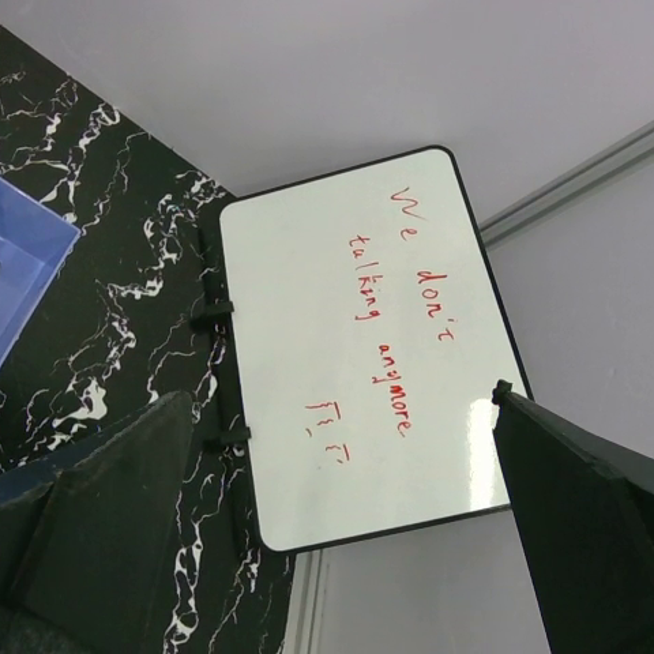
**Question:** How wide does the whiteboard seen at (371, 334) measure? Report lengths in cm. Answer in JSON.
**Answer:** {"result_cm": 29}

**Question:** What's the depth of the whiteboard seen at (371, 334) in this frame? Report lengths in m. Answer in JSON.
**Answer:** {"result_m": 0.58}

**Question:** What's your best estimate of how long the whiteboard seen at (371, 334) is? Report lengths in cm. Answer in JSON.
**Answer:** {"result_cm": 41}

